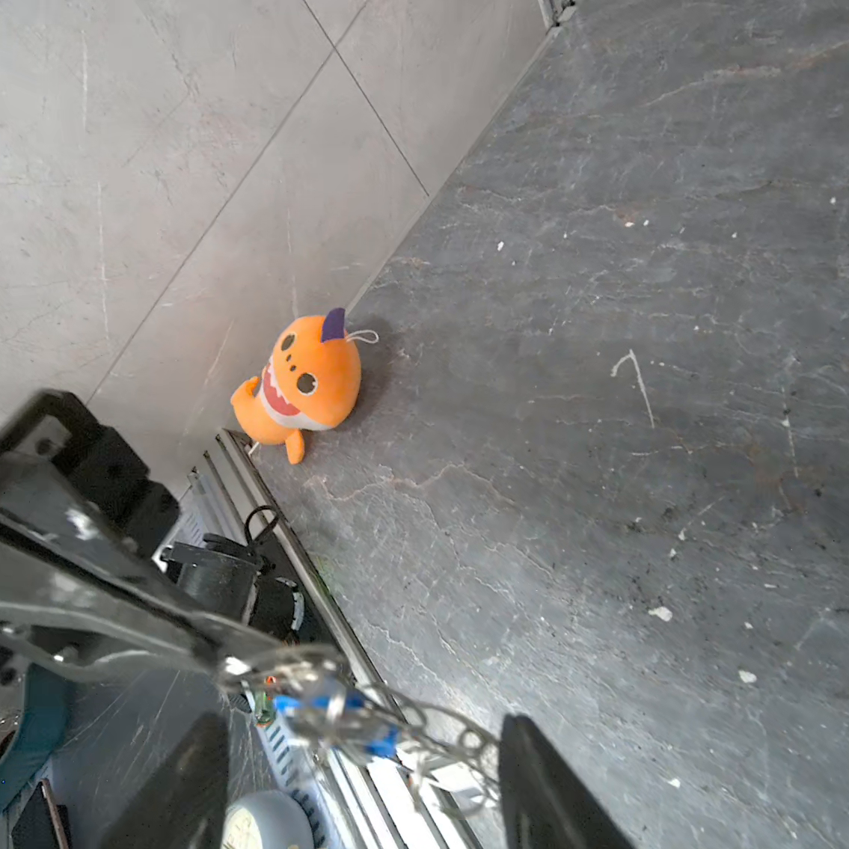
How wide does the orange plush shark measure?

10.4 cm.

